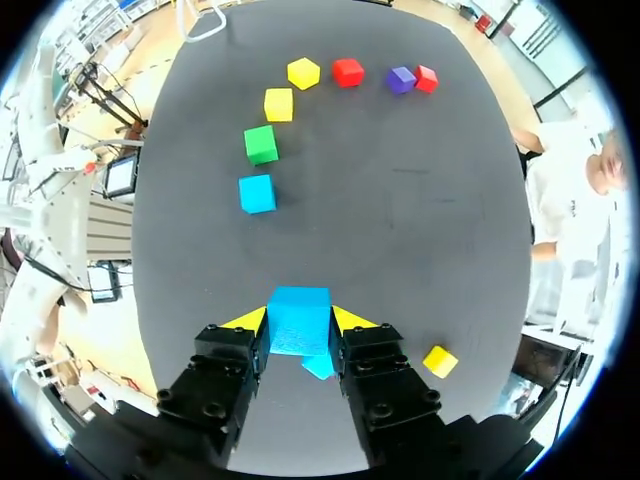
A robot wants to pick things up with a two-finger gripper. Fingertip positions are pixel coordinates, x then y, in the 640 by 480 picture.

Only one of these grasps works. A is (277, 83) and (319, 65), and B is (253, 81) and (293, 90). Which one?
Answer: A

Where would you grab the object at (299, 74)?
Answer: [[282, 83], [323, 70]]

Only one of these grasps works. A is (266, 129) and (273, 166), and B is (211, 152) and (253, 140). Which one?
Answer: A

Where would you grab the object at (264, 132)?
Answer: [[241, 154], [286, 143]]

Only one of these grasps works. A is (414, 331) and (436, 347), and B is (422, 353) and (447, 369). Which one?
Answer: B

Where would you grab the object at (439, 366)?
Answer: [[412, 368], [459, 349]]

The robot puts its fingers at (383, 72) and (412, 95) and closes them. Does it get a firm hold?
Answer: Yes

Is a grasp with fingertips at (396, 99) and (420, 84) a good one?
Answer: No

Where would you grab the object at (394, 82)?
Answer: [[386, 66], [413, 103]]

